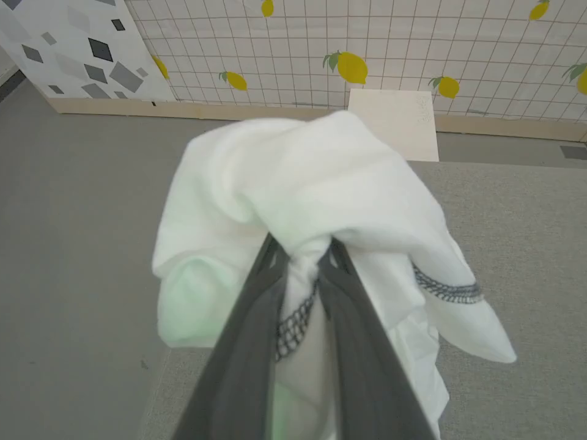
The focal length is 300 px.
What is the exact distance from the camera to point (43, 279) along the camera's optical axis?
77.5 centimetres

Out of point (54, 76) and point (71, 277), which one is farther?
point (54, 76)

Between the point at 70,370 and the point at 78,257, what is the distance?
28.8 centimetres

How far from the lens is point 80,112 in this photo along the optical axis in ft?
3.50

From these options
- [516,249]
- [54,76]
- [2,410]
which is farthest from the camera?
[54,76]

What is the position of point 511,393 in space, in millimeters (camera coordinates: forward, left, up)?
(249, -184, -148)

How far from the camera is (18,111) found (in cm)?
117.3

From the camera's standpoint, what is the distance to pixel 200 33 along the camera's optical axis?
0.75 metres

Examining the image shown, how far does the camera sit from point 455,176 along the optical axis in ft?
1.25

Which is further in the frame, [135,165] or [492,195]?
[135,165]

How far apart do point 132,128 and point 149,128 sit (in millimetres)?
67

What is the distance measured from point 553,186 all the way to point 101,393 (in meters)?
0.88

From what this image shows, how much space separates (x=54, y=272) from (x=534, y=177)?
1.05 meters

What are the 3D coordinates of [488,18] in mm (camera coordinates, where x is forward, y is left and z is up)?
(611, -422, 436)

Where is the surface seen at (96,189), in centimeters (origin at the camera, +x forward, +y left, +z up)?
(91.1, 61.4, 9.5)

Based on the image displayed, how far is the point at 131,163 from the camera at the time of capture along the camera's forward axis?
37.47 inches

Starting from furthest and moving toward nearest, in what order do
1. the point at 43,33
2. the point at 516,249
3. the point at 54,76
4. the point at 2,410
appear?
the point at 54,76
the point at 43,33
the point at 2,410
the point at 516,249

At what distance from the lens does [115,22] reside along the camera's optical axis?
74.4 cm

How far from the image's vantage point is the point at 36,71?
0.92 metres

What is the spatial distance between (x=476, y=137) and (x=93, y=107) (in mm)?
1287

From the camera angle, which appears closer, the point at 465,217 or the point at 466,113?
the point at 465,217

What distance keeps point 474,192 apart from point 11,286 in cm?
108.1

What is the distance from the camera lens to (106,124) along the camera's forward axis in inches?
41.76
